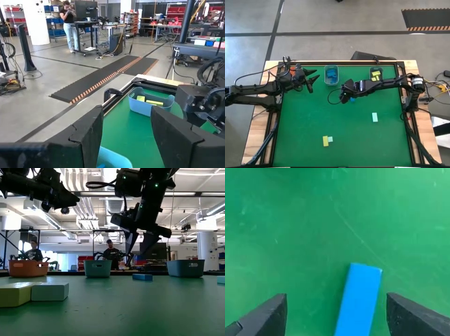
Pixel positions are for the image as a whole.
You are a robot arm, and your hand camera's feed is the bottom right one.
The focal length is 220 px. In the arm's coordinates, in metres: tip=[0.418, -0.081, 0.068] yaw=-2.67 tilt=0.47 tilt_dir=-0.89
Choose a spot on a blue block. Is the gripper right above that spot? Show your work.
Blue block: at (356, 315)
Spot straight below the gripper: (342, 299)
Gap right in the image ≈ 0.011 m
Gap up in the image ≈ -0.012 m
Image right, in the arm's axes = (cos(yaw), sin(yaw)) = (cos(-2.67), sin(-2.67)) = (-0.891, -0.454)
Image up, in the arm's axes = (-sin(yaw), cos(yaw)) = (0.454, -0.891)
Move = gap right × image right + gap up × image up = 0.011 × (-0.891, -0.454) + (-0.012) × (0.454, -0.891) = (-0.015, 0.006) m
Target = tip + move = (0.418, -0.081) + (-0.015, 0.006) = (0.403, -0.075) m
Distance to move = √((-0.015)² + 0.006²) = 0.016 m
Lined up (within 0.02 m)? 0.016 < 0.02, so yes
